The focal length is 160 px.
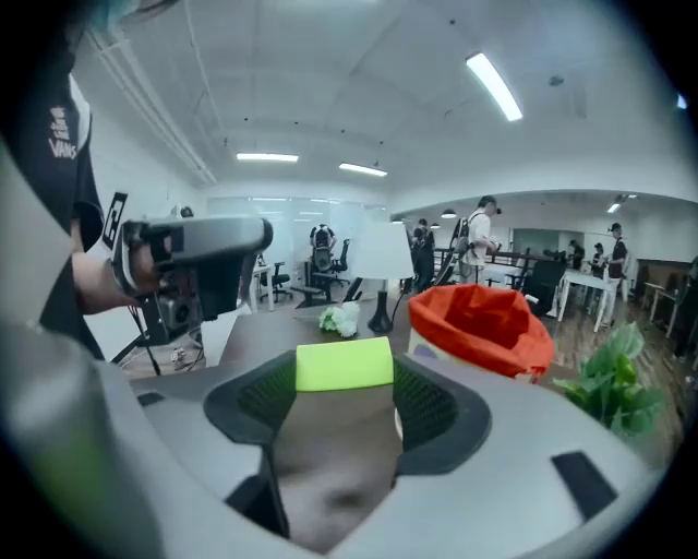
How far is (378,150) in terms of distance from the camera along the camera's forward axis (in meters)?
3.738

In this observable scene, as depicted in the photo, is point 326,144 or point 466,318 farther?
point 326,144

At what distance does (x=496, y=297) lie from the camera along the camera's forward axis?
0.210m

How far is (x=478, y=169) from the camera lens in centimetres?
257.8

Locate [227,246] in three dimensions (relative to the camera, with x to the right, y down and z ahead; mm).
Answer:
(-86, -20, 101)

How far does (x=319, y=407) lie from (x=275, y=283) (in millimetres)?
3332

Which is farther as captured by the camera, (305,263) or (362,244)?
(305,263)

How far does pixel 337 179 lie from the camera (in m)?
4.449

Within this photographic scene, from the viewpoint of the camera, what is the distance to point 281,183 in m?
3.953

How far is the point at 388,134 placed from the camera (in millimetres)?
3102

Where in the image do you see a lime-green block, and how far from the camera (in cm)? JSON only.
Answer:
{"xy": [344, 366], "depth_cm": 9.3}

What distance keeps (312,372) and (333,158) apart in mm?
5296

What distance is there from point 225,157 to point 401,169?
4.927m

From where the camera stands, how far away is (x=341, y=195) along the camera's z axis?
4.568 meters

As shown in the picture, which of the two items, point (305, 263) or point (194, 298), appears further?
point (305, 263)

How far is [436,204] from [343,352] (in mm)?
4711

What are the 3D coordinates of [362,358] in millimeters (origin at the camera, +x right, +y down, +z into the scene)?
(9, 52, 95)

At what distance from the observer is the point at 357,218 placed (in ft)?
15.782
